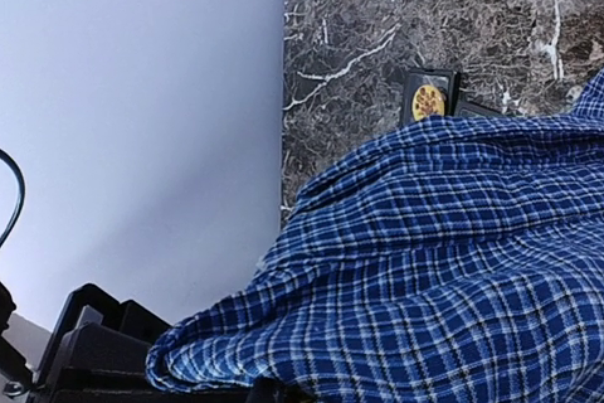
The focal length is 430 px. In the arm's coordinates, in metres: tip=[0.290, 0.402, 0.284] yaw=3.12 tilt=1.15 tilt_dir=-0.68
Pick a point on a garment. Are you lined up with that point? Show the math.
Garment: pixel (490, 289)
Going straight down, the gripper lands at: (306, 376)
Error right in the image ≈ 0.026 m
Error up in the image ≈ 0.021 m
Image right, in the arm's axes = (cos(yaw), sin(yaw)) = (cos(3.12), sin(3.12)) = (-1.000, 0.022)
Image up, in the arm's axes = (-sin(yaw), cos(yaw)) = (-0.022, -1.000)
Move = error right × image right + error up × image up = 0.026 × (-1.000, 0.022) + 0.021 × (-0.022, -1.000) = (-0.026, -0.020) m
Target = tip + move = (0.290, 0.402) + (-0.026, -0.020) = (0.264, 0.382) m
Distance to move = √((-0.026)² + (-0.020)²) = 0.033 m
Lined up (within 0.02 m)? 0.033 ≥ 0.02, so no
